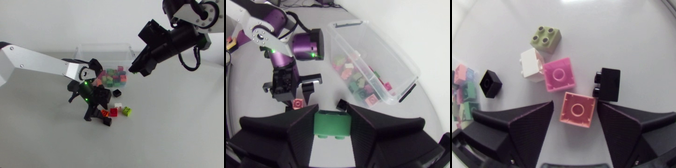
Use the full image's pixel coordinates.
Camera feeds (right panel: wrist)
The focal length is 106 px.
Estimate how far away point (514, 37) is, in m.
0.158
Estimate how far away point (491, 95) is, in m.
0.124
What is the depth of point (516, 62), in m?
0.145
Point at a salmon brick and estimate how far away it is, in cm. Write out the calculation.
Pixel: (577, 111)
Opposite edges: (562, 106), (593, 113)
Size in pixels = √((593 - 562)² + (113 - 106)²) = 32 px
Actual size ≈ 3.2 cm
Distance from the camera = focal length · actual size / size in pixels = 106 · 3.2 / 32 = 10.6 cm
